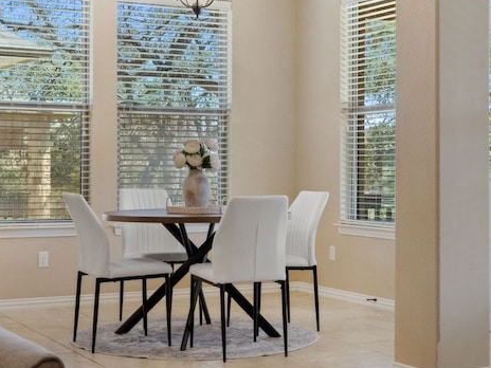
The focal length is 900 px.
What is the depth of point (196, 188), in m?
5.516
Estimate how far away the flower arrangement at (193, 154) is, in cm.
550.8
